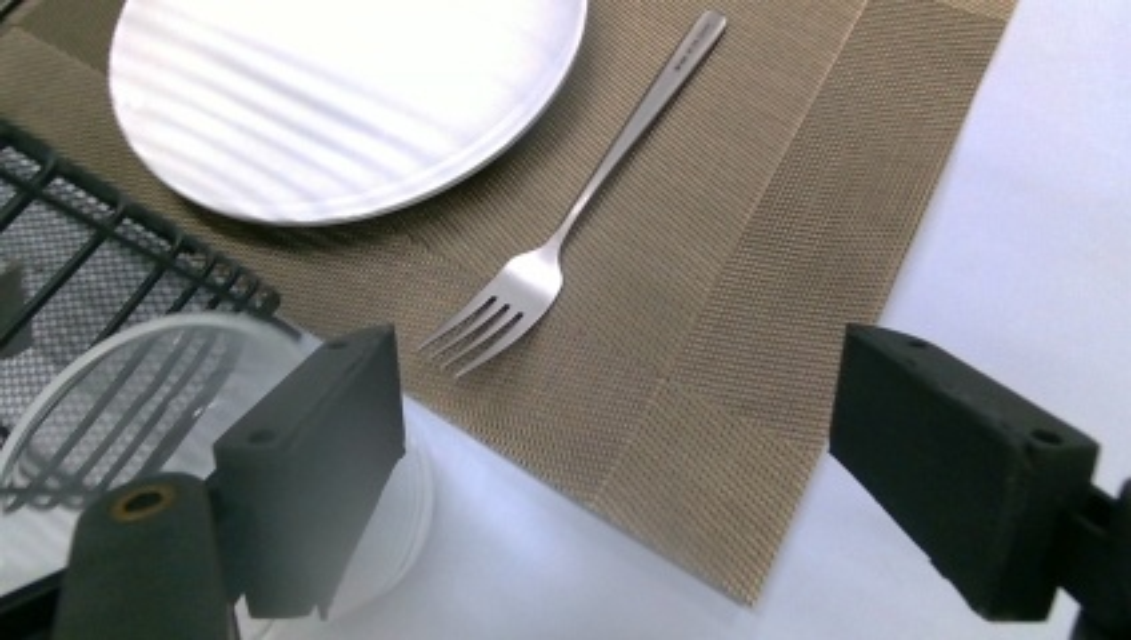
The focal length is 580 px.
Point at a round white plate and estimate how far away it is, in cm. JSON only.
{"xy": [308, 113], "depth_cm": 23.8}
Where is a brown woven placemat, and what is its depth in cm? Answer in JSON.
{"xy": [654, 404], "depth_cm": 19.4}
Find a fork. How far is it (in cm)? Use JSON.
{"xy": [513, 302], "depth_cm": 20.8}
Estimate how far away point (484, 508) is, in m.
0.187
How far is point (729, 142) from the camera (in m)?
0.226
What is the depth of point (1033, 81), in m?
0.226
